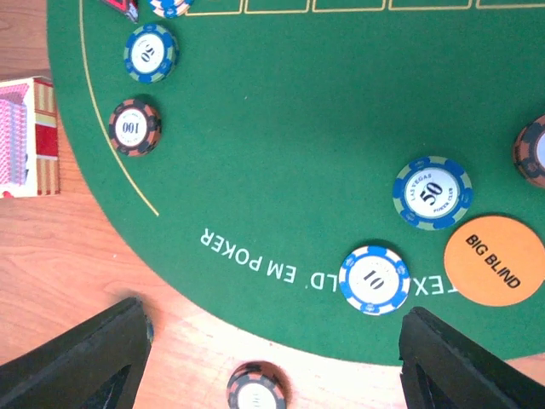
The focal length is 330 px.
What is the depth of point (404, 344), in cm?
9.0
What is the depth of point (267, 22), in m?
0.21
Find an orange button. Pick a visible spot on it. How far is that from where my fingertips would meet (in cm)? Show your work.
Where the fingertips would meet: at (276, 322), depth ~ 9.5 cm
Orange button: at (495, 255), depth ~ 17.9 cm
Forward = object depth - fingertip depth = 17.9 - 9.5 = 8.4 cm
Right of the fingertips ~ 11.9 cm
Down from the fingertips ~ -0.6 cm
Total distance = sqrt(forward**2 + right**2 + down**2) = sqrt(8.4**2 + 11.9**2 + (-0.6)**2) = 14.6 cm
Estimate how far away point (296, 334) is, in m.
0.22
